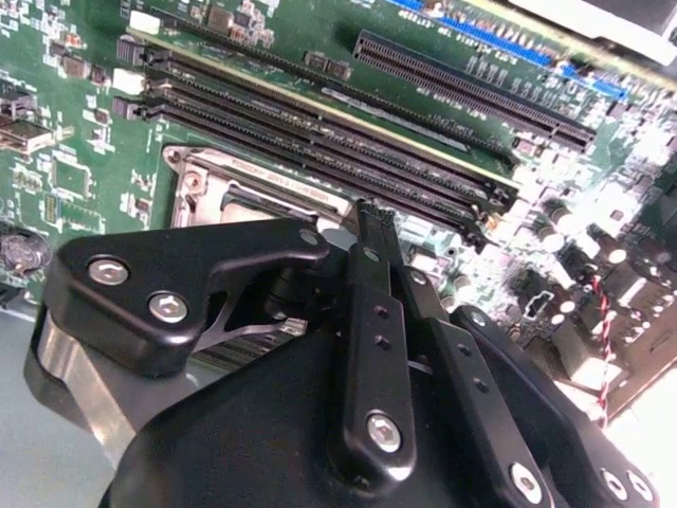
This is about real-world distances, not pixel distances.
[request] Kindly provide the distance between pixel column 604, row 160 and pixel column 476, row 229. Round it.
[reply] Just about 5 centimeters.
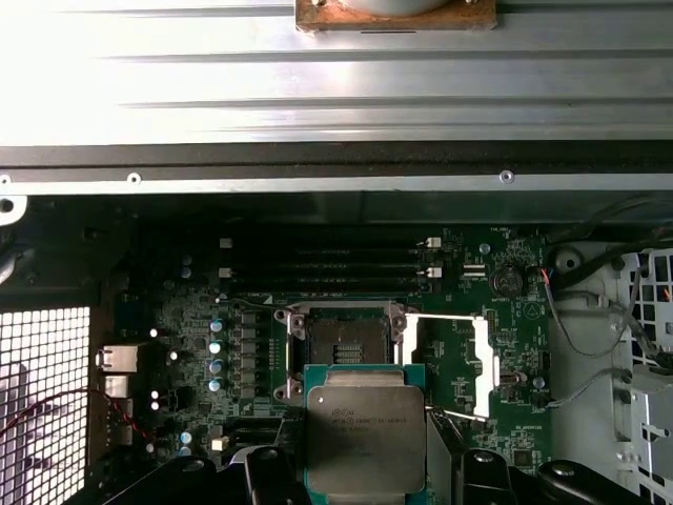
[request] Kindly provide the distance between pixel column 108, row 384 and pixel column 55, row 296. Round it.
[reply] Just about 7 centimeters.
